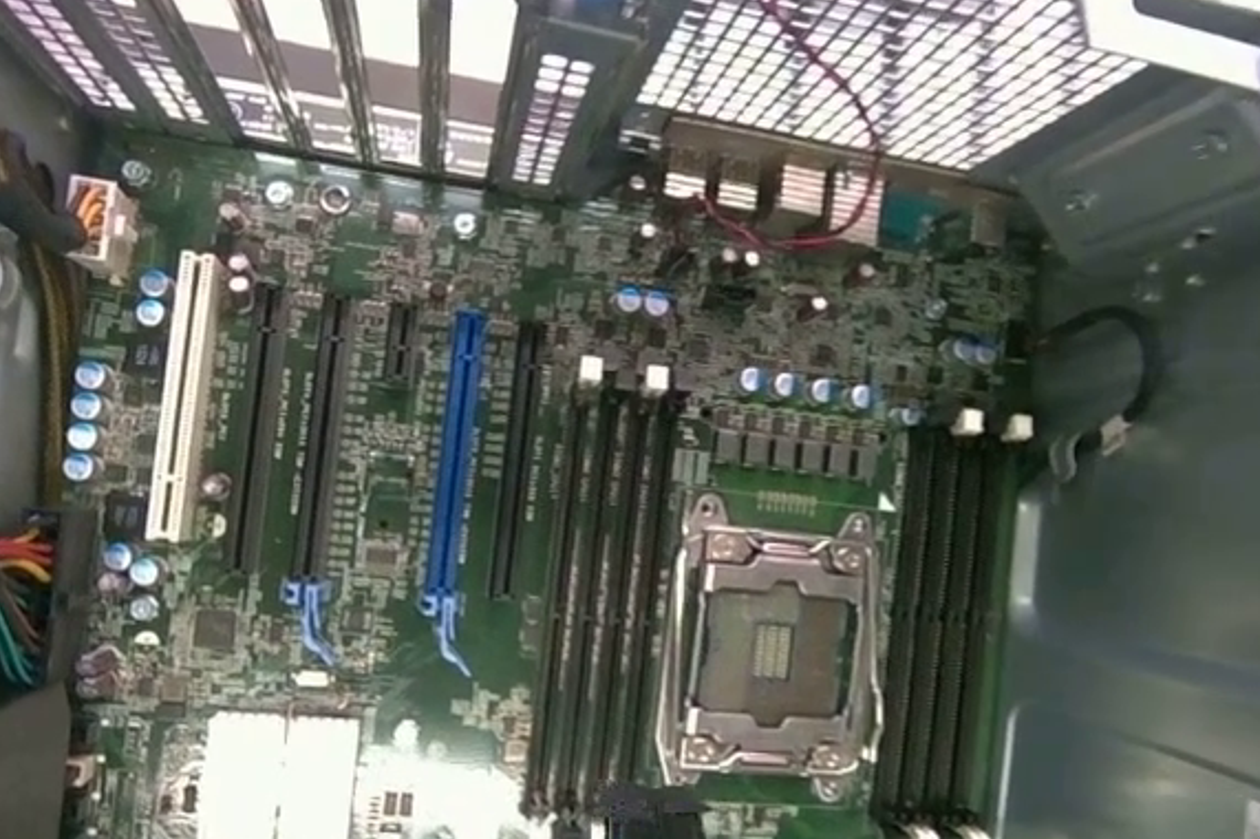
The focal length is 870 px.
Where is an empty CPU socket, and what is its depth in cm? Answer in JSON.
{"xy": [771, 636], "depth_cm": 30.1}
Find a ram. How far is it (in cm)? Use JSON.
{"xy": [630, 634], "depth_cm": 29.2}
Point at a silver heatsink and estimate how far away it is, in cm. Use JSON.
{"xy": [279, 778], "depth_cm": 26.6}
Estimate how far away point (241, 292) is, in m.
0.259
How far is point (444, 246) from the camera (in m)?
0.283
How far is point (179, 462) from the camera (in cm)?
25.3
